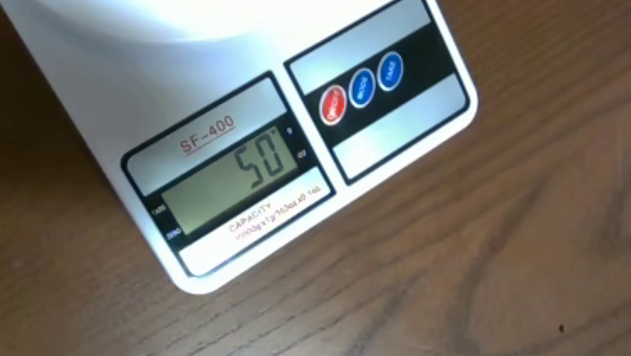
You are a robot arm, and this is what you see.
Looking through the camera, pixel [140, 266] is about 8.3 inches away.
From the viewpoint of this photo, pixel [472, 249] is 10.2 inches away.
From the lens, pixel [244, 329] is about 8.8 inches away.
From the lens, pixel [554, 59] is about 11.0 inches away.
Straight-line distance, pixel [244, 329] to pixel [140, 266]: 2.0 inches.
